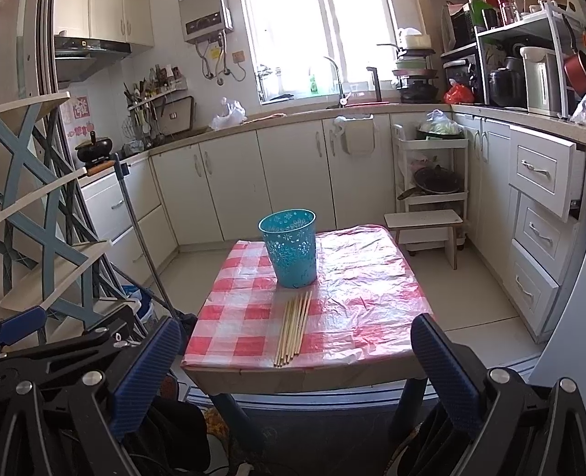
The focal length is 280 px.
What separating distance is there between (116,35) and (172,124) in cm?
96.1

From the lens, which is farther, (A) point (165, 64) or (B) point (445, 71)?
(A) point (165, 64)

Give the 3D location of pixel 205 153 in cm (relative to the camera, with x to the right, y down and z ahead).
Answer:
(-53.4, -51.2, 160.3)

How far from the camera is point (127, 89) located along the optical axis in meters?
1.851

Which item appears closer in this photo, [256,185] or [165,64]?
[256,185]

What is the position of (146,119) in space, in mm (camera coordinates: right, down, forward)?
(-1249, -1012, 2018)

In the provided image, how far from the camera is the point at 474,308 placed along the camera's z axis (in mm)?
1024

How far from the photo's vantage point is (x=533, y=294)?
2.599 ft

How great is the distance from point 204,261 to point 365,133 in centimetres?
128.3

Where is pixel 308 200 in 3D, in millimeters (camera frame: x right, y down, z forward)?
(90, -217, 1625)

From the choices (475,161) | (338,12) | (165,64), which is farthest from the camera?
(165,64)

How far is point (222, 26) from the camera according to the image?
1651mm

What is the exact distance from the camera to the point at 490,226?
1147 millimetres

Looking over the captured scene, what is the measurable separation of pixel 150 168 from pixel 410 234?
1.713m

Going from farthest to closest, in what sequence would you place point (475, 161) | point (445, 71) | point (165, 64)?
1. point (165, 64)
2. point (445, 71)
3. point (475, 161)

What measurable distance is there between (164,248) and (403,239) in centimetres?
143.8

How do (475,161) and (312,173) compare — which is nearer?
(475,161)

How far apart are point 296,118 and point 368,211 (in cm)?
67.3

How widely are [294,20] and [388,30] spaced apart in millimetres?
732

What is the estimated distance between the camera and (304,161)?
5.069 feet

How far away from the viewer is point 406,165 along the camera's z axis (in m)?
1.359

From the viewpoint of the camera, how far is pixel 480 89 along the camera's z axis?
1126 millimetres

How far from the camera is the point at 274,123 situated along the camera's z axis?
149.6 cm
